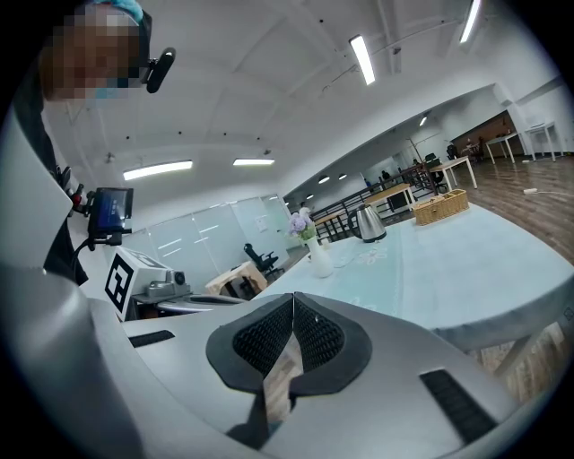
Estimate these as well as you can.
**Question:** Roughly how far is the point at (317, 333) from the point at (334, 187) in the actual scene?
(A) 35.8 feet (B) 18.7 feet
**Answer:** B

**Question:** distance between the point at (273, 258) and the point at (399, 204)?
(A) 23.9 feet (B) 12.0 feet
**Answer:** B

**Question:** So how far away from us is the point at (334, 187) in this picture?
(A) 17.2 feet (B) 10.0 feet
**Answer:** A

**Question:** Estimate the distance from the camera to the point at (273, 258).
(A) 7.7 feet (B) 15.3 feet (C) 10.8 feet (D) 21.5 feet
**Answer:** C

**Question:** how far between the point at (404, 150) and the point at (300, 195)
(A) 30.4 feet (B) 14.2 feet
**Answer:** B

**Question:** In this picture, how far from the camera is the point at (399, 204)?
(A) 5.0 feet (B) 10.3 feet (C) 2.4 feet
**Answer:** B

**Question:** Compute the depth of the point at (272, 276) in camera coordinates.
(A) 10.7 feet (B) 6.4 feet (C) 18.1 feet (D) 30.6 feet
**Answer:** A

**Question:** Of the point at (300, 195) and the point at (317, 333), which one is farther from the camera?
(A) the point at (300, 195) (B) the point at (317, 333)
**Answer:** A

